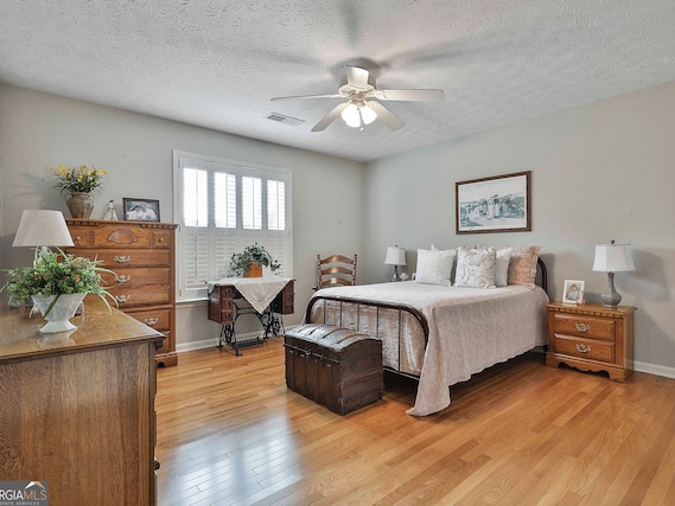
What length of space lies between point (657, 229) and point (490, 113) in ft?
6.19

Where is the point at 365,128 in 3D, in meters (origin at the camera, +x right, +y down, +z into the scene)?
(0.34, -1.45, 4.34)

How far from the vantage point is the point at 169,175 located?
4.18 meters

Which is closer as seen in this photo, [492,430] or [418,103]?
[492,430]

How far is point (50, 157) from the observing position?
3528 millimetres

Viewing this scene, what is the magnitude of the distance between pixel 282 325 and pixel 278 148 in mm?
2366

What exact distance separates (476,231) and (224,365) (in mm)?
3222

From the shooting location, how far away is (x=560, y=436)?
7.25 ft

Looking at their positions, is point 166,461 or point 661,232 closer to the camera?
point 166,461

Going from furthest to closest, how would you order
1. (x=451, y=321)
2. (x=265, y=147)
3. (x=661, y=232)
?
(x=265, y=147), (x=661, y=232), (x=451, y=321)

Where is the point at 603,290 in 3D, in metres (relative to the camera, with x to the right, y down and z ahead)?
(2.57, 0.37, 3.51)

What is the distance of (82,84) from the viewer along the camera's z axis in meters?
3.30

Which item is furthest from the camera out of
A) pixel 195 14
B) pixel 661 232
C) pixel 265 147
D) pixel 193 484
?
pixel 265 147

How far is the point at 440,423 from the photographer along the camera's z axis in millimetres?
2418

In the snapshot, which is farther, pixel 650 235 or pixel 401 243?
pixel 401 243

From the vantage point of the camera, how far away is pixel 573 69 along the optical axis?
9.53 ft

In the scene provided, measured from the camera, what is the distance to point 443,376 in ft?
8.41

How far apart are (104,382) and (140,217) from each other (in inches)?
119

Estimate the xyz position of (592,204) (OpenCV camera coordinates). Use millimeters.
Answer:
(2528, -482, 3605)

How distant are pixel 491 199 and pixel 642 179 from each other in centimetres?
143

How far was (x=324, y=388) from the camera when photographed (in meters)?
2.70

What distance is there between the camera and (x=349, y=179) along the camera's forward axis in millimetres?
5864

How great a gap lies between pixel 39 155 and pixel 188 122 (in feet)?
4.58
